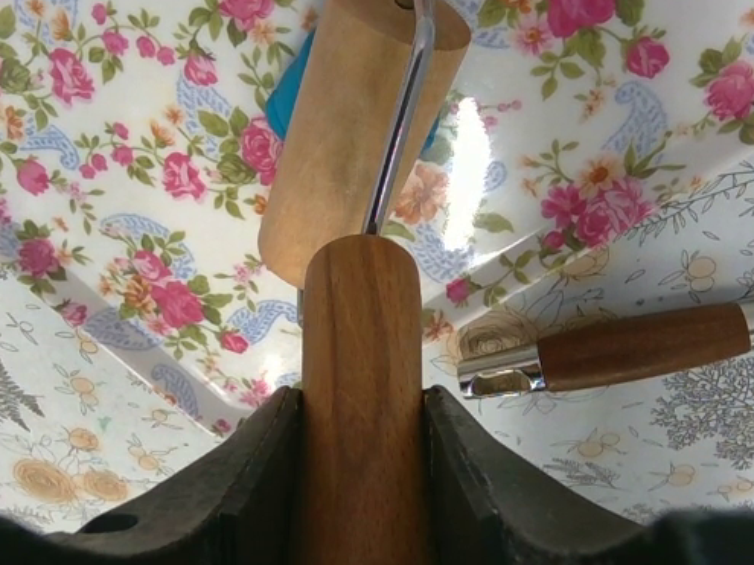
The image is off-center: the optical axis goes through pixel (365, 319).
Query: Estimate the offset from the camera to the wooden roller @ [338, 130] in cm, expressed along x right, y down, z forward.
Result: (-0.7, -5.1, 17.8)
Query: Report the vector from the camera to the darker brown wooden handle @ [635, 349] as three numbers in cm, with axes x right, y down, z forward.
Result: (10.6, 1.2, 25.7)
